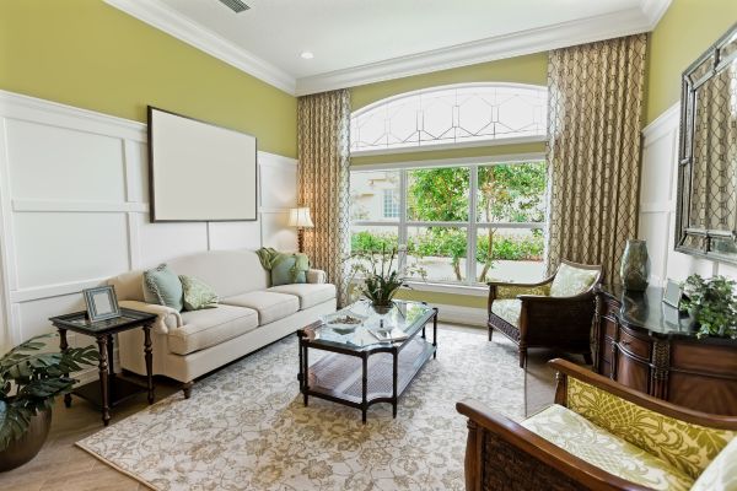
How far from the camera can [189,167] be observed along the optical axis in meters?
3.63

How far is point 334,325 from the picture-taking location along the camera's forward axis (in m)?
2.77

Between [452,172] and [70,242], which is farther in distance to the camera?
[452,172]

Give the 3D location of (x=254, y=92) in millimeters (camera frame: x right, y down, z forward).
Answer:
(-1421, -1912, 4426)

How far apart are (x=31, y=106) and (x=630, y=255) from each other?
4.40 m

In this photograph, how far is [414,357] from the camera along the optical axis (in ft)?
10.0

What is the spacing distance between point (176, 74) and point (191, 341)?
2628mm

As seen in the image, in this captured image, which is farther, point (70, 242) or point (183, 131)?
point (183, 131)

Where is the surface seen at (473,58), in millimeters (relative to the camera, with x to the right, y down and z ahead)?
(1200, -2140, 4043)

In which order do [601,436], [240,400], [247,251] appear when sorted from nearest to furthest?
[601,436] < [240,400] < [247,251]

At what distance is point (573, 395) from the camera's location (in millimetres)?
1559

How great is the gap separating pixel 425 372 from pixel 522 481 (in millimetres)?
1935

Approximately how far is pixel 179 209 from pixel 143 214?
1.17 feet

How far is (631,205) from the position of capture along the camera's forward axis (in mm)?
3439

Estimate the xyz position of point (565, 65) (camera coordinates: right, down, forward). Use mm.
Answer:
(2044, -1866, 3670)

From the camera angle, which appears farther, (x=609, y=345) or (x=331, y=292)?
(x=331, y=292)

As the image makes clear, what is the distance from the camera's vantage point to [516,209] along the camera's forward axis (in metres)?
4.28

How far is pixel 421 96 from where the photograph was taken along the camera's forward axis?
4613 millimetres

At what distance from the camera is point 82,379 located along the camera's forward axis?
110 inches

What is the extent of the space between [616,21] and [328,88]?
3.24 meters

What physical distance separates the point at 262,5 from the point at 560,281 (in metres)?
3.78

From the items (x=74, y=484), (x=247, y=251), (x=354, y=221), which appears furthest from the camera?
(x=354, y=221)

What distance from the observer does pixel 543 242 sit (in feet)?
13.5
